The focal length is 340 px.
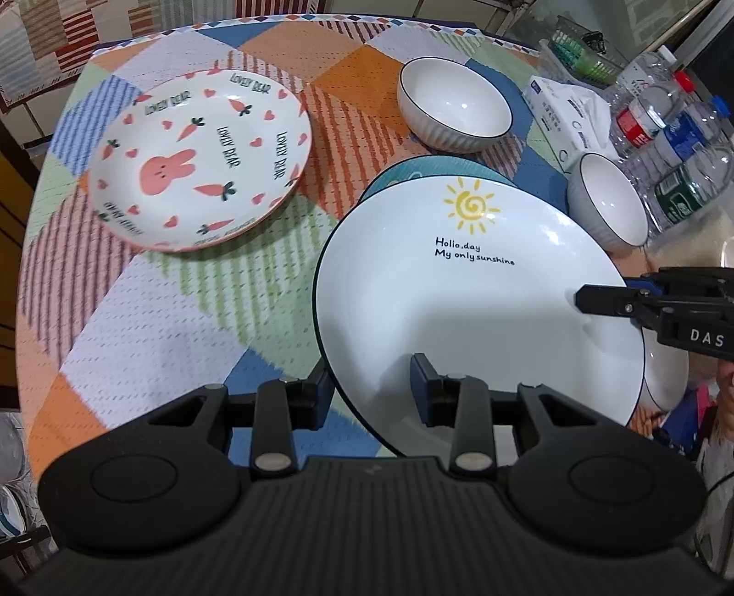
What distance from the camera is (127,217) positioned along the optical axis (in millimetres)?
219

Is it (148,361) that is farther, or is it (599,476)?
(148,361)

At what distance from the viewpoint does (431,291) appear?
7.08 inches

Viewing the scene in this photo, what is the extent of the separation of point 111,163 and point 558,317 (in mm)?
370

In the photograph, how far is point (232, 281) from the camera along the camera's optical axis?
9.55 inches

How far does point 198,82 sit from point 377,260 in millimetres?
272

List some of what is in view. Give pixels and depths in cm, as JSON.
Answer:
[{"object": "desk", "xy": [152, 317], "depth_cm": 21.8}]

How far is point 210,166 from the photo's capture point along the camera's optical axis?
0.854 ft

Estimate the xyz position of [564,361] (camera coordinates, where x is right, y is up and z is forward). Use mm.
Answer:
(115, -47, 176)

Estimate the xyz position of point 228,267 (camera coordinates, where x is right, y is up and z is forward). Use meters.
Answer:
(-0.108, 0.012, 0.245)

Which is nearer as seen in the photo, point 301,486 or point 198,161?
point 301,486

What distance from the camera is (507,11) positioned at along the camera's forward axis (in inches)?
39.49

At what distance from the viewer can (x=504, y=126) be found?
29.6 cm

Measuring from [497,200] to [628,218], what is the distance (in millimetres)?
269

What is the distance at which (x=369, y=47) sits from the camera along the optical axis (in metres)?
0.375

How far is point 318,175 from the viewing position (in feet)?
0.949

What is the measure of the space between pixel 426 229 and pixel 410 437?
0.362ft

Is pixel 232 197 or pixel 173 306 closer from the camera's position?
pixel 173 306
